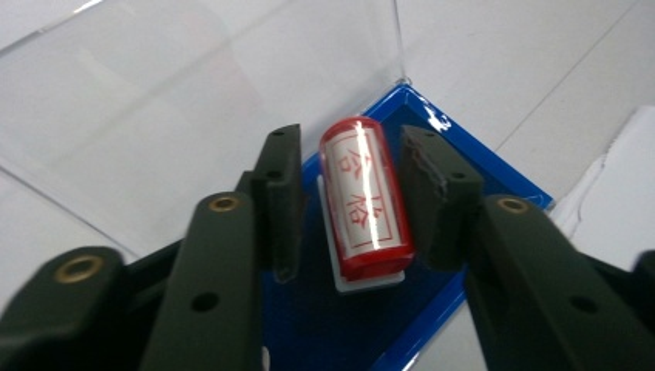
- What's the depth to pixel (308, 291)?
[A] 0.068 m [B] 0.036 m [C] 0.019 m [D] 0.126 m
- D
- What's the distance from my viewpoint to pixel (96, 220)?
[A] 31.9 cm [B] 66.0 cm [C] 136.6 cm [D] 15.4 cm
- D
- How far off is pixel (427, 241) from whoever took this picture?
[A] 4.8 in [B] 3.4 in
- B
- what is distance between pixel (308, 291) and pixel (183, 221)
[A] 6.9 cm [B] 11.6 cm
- A
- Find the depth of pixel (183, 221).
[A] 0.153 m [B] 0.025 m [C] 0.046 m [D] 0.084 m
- A
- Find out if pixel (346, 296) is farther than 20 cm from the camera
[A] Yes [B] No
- B
